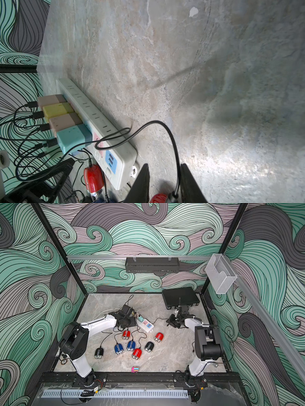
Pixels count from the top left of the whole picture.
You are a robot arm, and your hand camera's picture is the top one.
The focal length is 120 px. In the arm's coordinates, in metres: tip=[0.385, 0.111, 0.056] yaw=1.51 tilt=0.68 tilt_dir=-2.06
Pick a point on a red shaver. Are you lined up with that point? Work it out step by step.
Red shaver: at (158, 201)
Where the gripper would land if lowered straight down: (189, 142)
Gap right in the picture ~ -0.035 m
Gap up in the picture ~ -0.087 m
Picture right, in the arm's axes = (cos(yaw), sin(yaw)) = (cos(1.51), sin(1.51)) = (0.061, 0.998)
Picture up, in the arm's axes = (-sin(yaw), cos(yaw)) = (-0.998, 0.061)
Move = gap right * picture right + gap up * picture up = -0.035 * (0.061, 0.998) + (-0.087) * (-0.998, 0.061) = (0.085, -0.040) m
New position = tip + move = (0.385, 0.111) + (0.085, -0.040) = (0.470, 0.071) m
Distance to move = sqrt(0.085**2 + (-0.040)**2) = 0.094 m
Lined up (within 0.02 m)? 0.094 >= 0.02, so no
